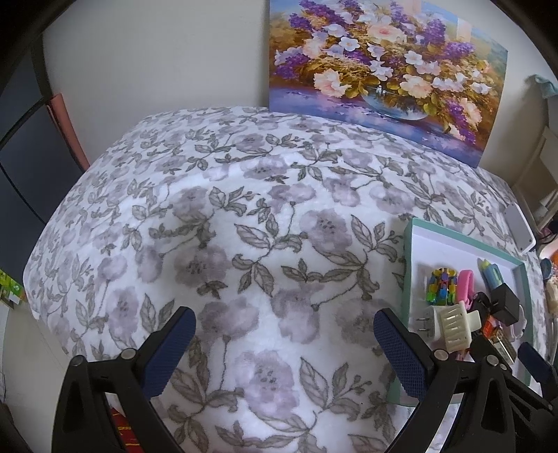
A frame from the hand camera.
Question: Estimate the distance that separates the point at [176, 182] and the tray at [406, 265]. Measure in centimetres.
Answer: 36.1

Question: From the camera, how far is the point at [176, 182] (centimetres)?
Answer: 31.5

Question: Depth reading at the tray at [406, 265] (centimetres)?
Answer: 22.6

Question: What distance is the point at [128, 178] from the camera at (centimetres)?
Answer: 35.4

Question: Can you see whether the point at [210, 270] or the point at [226, 342] is farther from the camera?
Answer: point at [210, 270]

